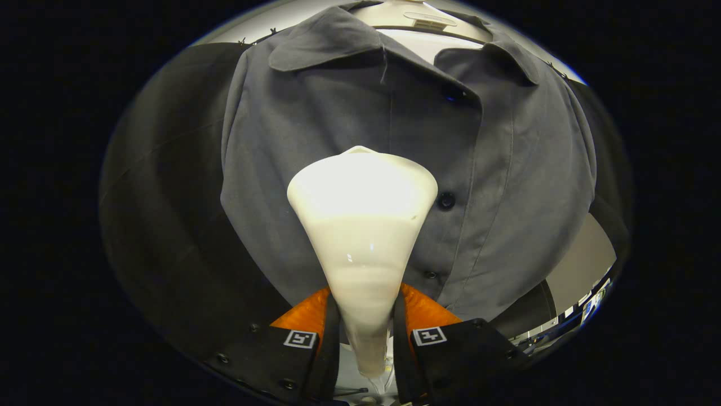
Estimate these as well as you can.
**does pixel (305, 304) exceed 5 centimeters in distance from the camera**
yes

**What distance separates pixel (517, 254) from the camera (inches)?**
approximately 6.4 inches

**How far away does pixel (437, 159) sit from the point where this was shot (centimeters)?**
approximately 12.6 centimeters

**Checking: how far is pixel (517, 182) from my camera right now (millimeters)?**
approximately 133 millimeters

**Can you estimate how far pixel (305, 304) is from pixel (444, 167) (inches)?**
approximately 5.9 inches

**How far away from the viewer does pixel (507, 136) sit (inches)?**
approximately 4.3 inches

